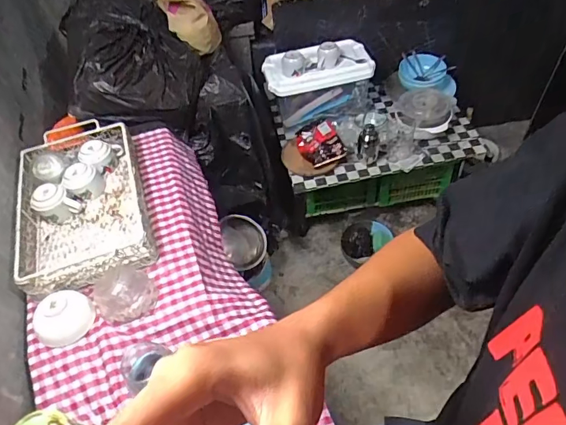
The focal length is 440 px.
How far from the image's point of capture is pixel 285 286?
5.844ft

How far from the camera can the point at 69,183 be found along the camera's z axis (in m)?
1.032

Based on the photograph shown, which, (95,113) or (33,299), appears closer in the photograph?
(33,299)

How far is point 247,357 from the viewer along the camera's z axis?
0.688 ft

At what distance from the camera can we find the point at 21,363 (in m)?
0.816

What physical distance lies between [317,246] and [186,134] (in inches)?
31.43

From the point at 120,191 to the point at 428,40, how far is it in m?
1.404

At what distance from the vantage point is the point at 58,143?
3.708 ft

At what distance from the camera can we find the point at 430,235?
1.257 ft

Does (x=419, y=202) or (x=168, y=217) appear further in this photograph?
(x=419, y=202)

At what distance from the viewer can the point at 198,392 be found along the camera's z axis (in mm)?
190

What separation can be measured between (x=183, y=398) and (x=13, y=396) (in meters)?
0.751

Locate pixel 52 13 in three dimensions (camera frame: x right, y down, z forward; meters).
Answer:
(-0.956, -0.825, 1.827)

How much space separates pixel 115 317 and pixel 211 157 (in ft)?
2.221

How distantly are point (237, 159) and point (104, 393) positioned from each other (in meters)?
0.845

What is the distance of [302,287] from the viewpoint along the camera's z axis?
179.6cm

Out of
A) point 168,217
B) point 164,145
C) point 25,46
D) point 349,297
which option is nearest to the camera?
point 349,297

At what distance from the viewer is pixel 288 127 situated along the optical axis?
5.799 ft

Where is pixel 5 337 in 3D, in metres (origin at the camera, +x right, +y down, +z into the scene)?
(-0.506, 0.228, 0.804)

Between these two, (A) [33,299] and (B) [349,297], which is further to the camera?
(A) [33,299]

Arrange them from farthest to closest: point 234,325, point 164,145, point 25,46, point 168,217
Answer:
1. point 25,46
2. point 164,145
3. point 168,217
4. point 234,325

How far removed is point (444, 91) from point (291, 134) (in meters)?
0.644

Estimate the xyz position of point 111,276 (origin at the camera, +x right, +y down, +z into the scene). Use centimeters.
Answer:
(-32.0, 12.0, 82.3)
